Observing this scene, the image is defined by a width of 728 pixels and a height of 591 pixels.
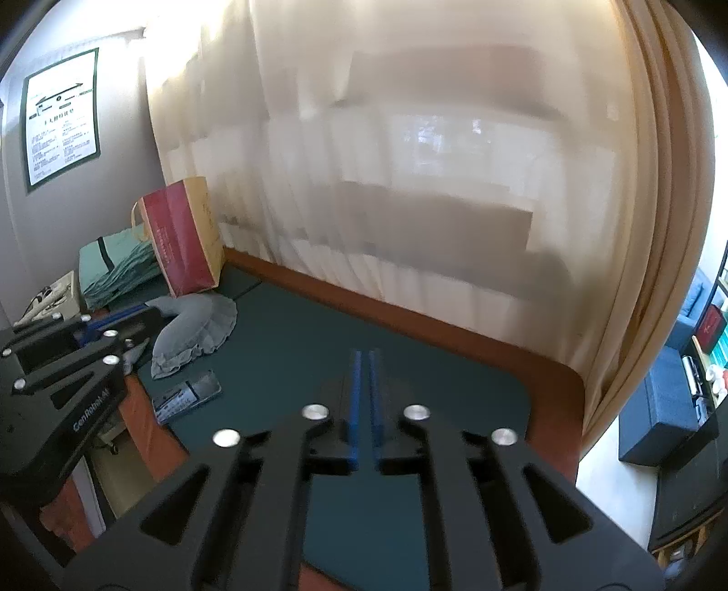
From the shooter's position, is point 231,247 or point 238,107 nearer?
point 238,107

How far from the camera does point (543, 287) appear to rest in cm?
48.6

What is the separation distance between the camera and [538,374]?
1.672ft

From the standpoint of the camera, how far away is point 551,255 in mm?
444

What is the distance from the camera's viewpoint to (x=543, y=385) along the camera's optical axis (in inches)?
19.11

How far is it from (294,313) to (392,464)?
2.202ft

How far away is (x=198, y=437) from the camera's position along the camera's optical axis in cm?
40.2

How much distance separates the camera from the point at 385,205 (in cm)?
59.5

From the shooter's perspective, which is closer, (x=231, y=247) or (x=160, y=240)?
(x=160, y=240)

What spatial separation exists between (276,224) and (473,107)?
0.664 metres

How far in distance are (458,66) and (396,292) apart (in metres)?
0.547

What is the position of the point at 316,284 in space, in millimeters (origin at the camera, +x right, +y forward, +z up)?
(-138, 835, 29)

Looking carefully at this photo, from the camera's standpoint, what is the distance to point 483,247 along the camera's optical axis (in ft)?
1.714

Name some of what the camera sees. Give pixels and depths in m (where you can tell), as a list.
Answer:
- flat dark wrapper (187,397): 0.466 m
- grey-blue ruffled neck pillow (196,330): 0.594 m
- framed notice (62,118)
- padded bench (460,334): 0.634 m

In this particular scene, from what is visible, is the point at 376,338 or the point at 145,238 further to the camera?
the point at 145,238

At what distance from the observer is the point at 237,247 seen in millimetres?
1069

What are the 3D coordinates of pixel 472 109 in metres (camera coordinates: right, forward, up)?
(0.189, 0.384, 0.320)

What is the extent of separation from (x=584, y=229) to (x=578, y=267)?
7.8cm
